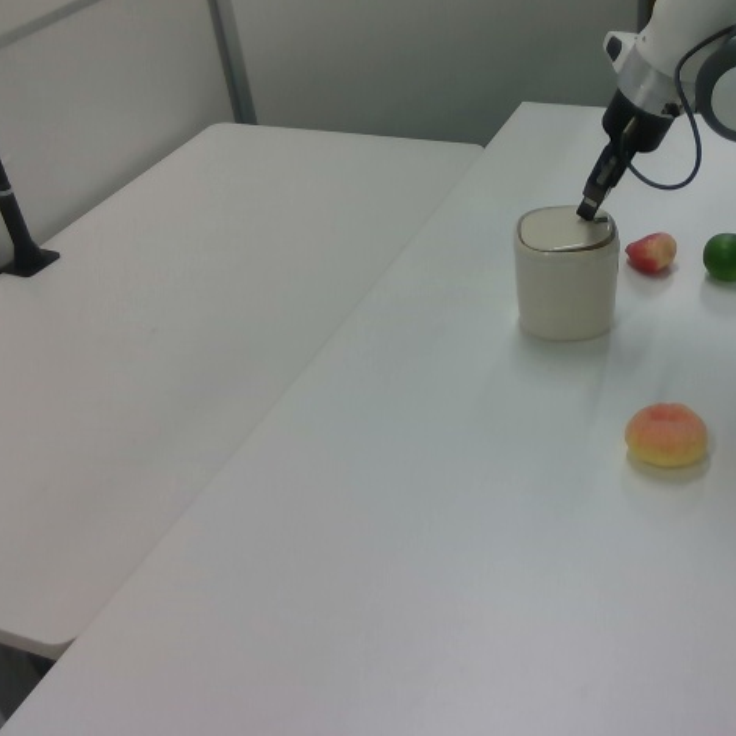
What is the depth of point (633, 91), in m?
1.05
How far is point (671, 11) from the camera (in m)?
0.98
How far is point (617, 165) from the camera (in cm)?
110.6
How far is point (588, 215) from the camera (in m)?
1.20
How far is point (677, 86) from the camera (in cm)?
102.5
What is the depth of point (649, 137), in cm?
108.2
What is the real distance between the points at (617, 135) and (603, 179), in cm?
5.2
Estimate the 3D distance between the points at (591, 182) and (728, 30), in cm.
22.4
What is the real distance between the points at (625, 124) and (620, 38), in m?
0.10
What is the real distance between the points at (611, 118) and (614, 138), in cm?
2.3
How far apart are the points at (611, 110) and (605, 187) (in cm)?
8.6
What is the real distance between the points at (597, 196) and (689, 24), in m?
0.24
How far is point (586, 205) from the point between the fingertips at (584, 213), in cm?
2.4
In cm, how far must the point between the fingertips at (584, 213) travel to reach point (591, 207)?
2.6
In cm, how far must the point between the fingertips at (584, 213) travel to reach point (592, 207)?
2.7
